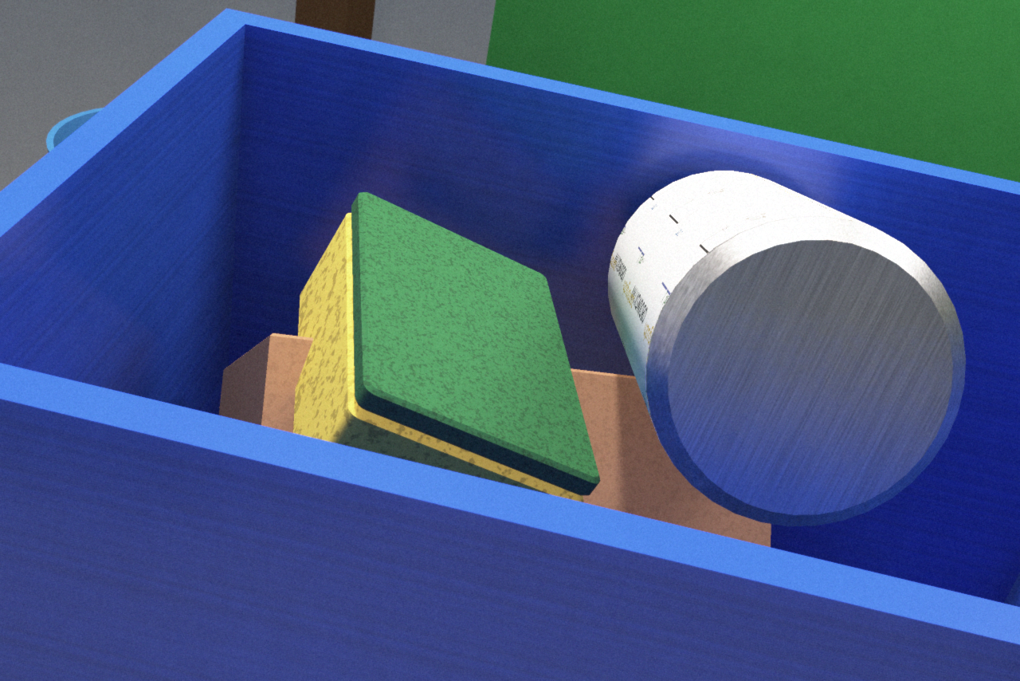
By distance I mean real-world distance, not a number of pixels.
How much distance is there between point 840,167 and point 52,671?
9.79 inches

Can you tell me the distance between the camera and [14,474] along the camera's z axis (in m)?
0.22

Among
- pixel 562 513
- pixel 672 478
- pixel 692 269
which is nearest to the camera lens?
pixel 562 513

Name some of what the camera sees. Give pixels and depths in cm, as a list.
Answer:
- sponge (439, 356): 28.9 cm

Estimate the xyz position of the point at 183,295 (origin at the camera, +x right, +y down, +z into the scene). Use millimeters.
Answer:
(-97, -13, 375)

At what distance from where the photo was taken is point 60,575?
23.1cm

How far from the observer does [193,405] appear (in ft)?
1.34

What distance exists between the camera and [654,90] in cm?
89.3

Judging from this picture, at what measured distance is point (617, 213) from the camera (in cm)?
38.4

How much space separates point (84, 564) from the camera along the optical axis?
229 mm

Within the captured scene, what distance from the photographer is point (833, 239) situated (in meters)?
0.25

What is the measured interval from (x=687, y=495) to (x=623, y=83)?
23.73 inches

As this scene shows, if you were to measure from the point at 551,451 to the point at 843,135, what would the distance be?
23.48 inches

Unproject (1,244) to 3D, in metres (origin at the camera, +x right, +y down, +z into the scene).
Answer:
(-0.103, -0.019, 0.254)

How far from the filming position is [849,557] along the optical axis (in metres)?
0.44

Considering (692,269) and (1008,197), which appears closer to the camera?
(692,269)

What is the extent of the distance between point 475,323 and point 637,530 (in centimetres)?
11.3

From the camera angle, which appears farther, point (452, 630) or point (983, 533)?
point (983, 533)
